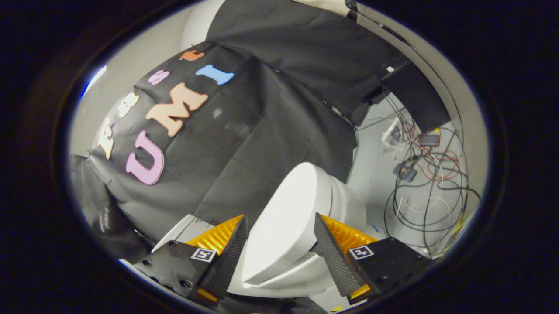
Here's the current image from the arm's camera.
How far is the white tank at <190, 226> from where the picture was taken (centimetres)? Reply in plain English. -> The white tank at <190, 226> sits 38.1 cm from the camera.
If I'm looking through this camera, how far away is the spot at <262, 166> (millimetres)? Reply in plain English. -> In this image, the depth of the spot at <262, 166> is roughly 738 mm.
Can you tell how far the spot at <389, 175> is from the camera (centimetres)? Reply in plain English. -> The distance between the lens and the spot at <389, 175> is 50.7 cm.
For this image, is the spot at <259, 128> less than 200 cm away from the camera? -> yes
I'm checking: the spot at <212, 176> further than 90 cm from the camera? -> no
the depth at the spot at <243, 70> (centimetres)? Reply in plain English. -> The spot at <243, 70> lies at roughly 78.8 cm from the camera.
